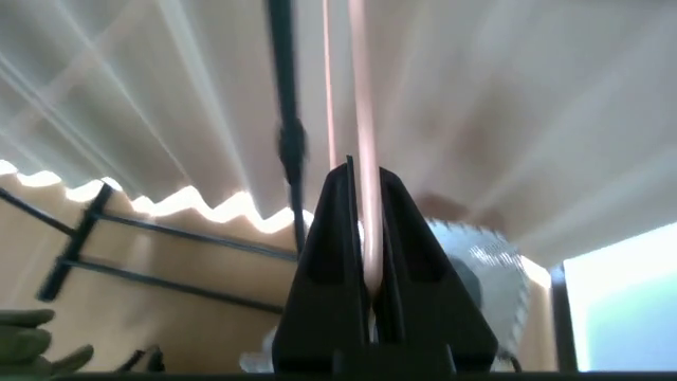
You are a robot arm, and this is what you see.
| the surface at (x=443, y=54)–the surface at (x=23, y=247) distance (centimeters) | 132 |
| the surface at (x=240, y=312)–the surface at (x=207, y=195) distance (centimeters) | 36 |
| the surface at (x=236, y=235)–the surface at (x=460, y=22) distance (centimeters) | 92 |
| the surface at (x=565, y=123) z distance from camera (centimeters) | 50 |
